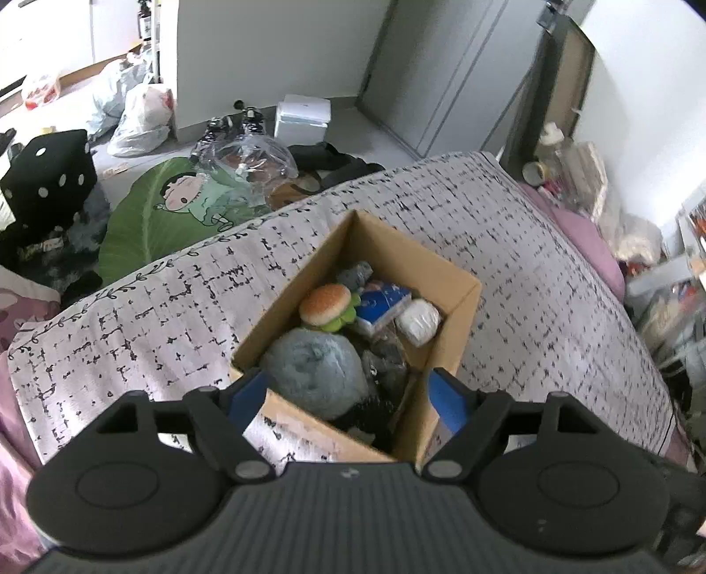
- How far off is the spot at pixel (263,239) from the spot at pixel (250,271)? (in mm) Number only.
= 45
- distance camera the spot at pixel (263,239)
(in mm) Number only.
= 374
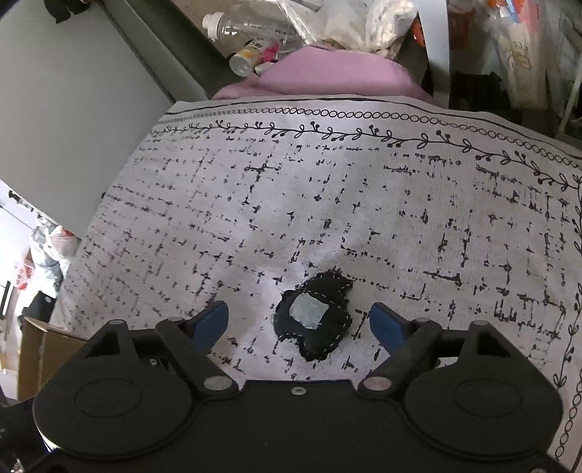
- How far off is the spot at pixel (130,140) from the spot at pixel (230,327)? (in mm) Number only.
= 1385
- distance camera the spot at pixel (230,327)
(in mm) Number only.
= 223
